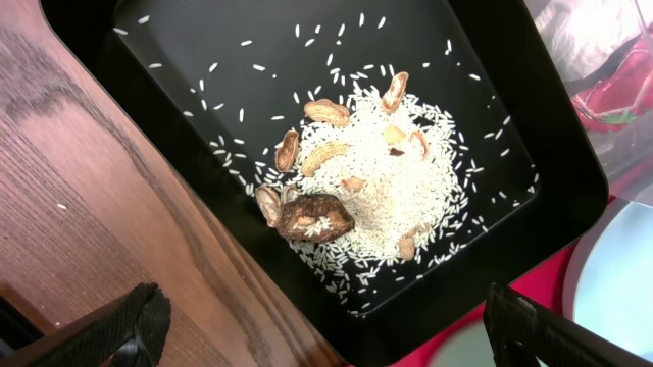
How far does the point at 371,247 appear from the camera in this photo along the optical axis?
0.225m

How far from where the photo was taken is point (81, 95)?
0.612ft

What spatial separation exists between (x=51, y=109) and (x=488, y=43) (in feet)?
0.835

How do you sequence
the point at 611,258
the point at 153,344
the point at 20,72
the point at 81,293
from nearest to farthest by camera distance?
the point at 153,344 → the point at 20,72 → the point at 81,293 → the point at 611,258

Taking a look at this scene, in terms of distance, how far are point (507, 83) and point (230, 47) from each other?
0.166 meters

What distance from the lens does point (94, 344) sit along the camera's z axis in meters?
0.067

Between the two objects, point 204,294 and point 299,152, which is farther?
point 204,294

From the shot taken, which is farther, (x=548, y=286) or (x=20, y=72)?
(x=548, y=286)

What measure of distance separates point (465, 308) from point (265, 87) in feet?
0.594

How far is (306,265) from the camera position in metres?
0.224

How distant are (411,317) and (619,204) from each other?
16.7 centimetres

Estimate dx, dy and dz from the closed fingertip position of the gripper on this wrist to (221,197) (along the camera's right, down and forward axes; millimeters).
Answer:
(-58, -27, 91)

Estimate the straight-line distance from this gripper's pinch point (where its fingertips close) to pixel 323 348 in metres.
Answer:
0.175

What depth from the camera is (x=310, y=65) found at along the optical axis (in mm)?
193

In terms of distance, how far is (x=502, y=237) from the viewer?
0.744 feet

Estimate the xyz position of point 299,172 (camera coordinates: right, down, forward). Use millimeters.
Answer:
(-17, -7, 207)

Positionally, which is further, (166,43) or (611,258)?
(611,258)

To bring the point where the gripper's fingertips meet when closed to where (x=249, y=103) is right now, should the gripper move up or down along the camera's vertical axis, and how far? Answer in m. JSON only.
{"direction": "up", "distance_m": 0.082}

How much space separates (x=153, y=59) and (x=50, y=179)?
97mm

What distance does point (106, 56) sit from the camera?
0.164 meters

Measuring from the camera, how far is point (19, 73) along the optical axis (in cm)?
18.1

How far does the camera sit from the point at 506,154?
0.220 m

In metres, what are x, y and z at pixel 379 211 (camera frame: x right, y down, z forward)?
(0.033, 0.017, 0.213)

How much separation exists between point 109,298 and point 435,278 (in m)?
0.221

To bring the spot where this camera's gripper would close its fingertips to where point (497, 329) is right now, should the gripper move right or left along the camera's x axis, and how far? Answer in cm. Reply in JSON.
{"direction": "right", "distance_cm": 4.7}

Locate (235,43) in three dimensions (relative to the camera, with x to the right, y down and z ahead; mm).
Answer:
(-52, -80, 187)

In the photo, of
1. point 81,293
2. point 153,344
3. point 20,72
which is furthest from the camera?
point 81,293
